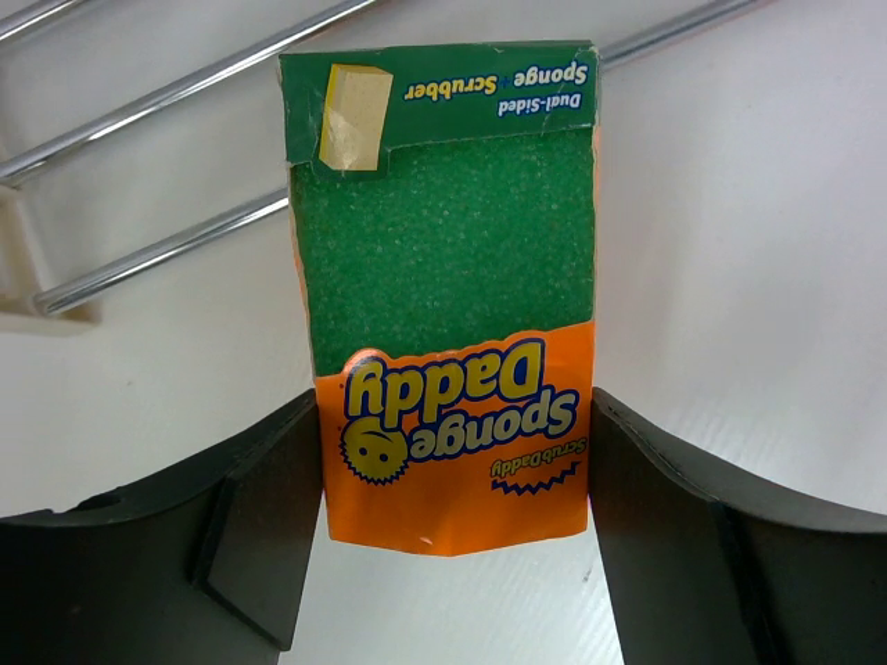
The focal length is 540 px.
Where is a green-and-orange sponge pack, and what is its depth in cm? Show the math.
Location: (452, 277)
Endpoints: (439, 46), (458, 554)
Apparent size = √((458 − 439)² + (554 − 46)²) = 508 px
Real size ≈ 11.9 cm
Depth = focal length × real size ÷ apparent size = 540 × 11.9 ÷ 508 = 12.6 cm
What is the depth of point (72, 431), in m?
0.24
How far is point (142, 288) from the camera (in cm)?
23.9
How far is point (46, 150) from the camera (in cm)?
22.2
